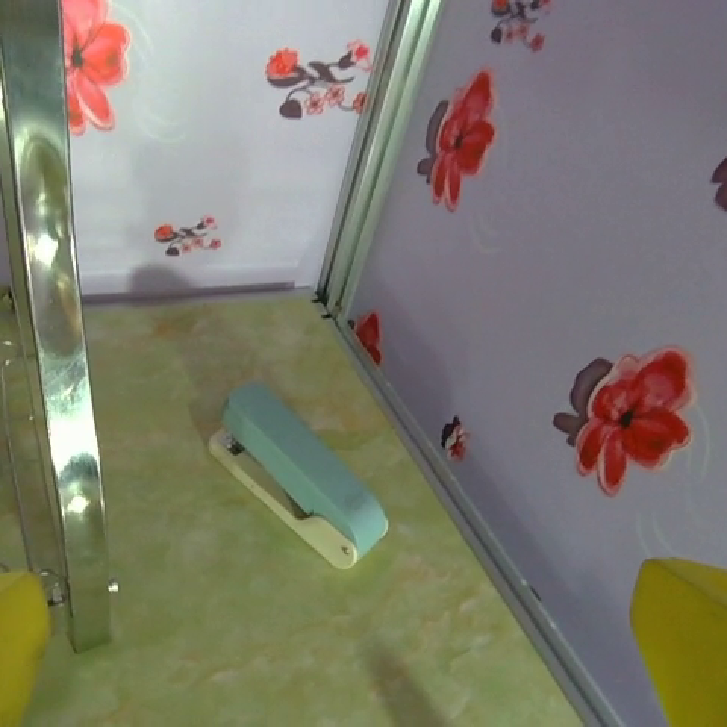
The side offset from the fingertips to the teal stapler works out to 24 millimeters to the left.
Along the gripper's pointing direction, the teal stapler lies ahead of the fingertips by 273 millimeters.
